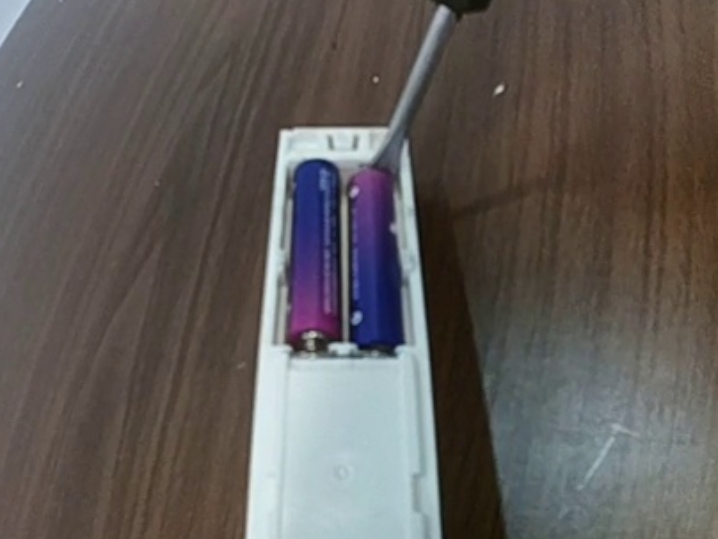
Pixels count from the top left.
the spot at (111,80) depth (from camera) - 289mm
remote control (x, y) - (342,497)
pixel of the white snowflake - can't see any white snowflake
